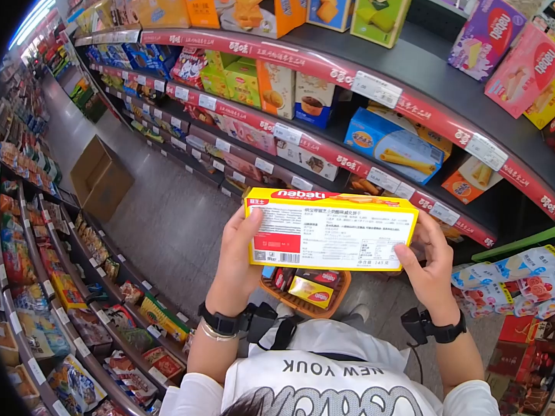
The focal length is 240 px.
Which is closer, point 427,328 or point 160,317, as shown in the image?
point 427,328

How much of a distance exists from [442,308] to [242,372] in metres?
0.283

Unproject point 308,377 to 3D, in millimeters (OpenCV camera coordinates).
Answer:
(27, 208, 238)

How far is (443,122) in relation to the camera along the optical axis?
0.943ft

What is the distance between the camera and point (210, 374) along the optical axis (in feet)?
0.989

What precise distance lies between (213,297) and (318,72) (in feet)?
1.254

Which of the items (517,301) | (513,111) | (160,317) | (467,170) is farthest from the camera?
(160,317)

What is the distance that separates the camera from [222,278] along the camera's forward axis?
0.916ft

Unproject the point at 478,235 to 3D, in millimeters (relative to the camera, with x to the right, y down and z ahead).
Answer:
(514, 72, 448)

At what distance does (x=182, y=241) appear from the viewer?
5.371 ft

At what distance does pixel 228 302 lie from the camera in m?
0.285

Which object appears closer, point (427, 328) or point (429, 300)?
point (429, 300)

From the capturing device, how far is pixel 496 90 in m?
0.260

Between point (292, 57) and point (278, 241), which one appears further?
point (292, 57)

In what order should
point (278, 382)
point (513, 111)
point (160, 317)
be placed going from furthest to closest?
1. point (160, 317)
2. point (513, 111)
3. point (278, 382)

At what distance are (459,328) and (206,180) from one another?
167.8 cm

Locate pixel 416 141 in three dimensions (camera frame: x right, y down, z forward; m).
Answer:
(0.296, -0.150, 0.439)

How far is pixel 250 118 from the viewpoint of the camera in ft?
2.076

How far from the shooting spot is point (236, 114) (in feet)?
2.125

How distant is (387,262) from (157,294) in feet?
5.115

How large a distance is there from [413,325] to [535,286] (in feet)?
1.574

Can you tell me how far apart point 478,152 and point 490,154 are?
0.85 inches

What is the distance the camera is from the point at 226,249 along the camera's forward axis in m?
0.271
